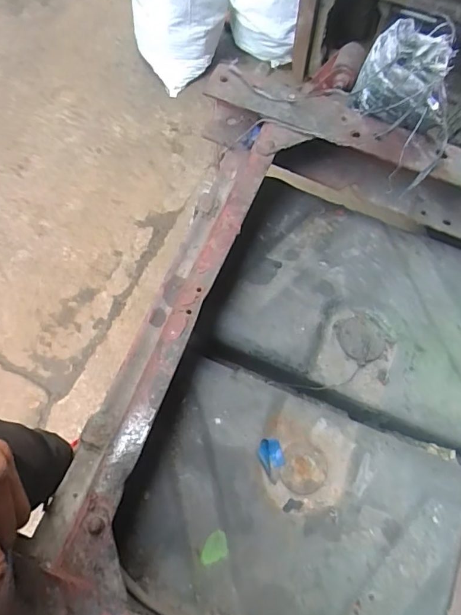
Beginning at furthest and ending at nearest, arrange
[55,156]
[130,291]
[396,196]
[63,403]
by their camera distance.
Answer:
[55,156], [130,291], [63,403], [396,196]

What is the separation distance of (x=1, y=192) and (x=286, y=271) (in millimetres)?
1060

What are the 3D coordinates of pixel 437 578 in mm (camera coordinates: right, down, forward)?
(291, 381, 669)

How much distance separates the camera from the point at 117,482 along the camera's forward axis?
0.56 metres

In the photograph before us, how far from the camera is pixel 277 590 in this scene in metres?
0.66

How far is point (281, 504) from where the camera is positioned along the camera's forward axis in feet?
2.26

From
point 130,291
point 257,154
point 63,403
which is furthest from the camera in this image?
point 130,291

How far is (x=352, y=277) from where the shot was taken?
83.6 cm

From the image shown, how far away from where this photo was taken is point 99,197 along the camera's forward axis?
146.4 centimetres

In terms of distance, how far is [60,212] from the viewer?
4.708ft

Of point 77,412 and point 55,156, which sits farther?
point 55,156

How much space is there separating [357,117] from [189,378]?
508 millimetres

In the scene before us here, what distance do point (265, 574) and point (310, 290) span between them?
1.426 feet

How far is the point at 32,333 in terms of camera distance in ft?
4.26

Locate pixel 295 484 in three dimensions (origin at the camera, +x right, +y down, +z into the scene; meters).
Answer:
(0.096, 0.261, 0.699)

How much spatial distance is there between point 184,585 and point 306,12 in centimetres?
161.9

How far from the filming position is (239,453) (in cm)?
69.5

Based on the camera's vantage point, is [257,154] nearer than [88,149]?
Yes

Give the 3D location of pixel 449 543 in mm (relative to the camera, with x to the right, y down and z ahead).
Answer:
(314, 338, 681)

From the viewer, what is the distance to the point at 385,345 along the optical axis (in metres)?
0.79

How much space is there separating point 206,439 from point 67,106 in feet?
4.39

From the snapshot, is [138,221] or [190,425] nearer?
[190,425]

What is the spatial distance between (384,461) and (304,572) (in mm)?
191
